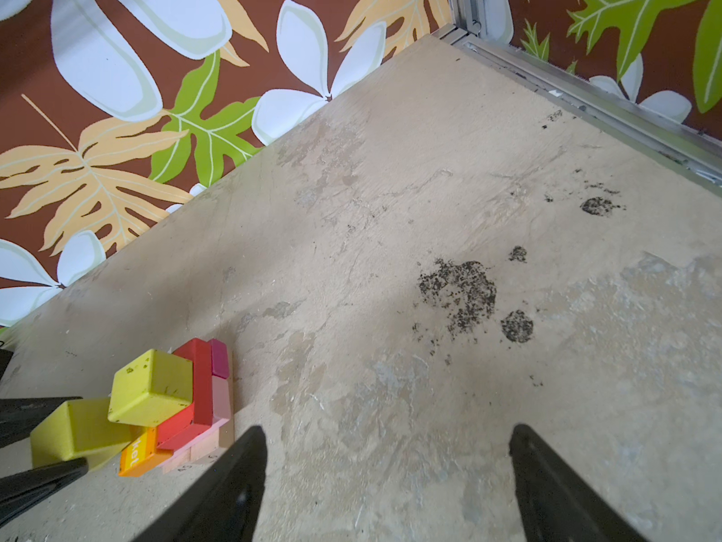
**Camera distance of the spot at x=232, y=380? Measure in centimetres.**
25.1

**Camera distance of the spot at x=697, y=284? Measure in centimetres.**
14.7

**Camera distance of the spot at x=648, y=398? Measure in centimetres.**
13.6

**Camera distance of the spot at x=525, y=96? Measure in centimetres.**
26.6

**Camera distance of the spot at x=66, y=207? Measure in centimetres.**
45.2

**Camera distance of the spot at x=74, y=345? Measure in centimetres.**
39.1

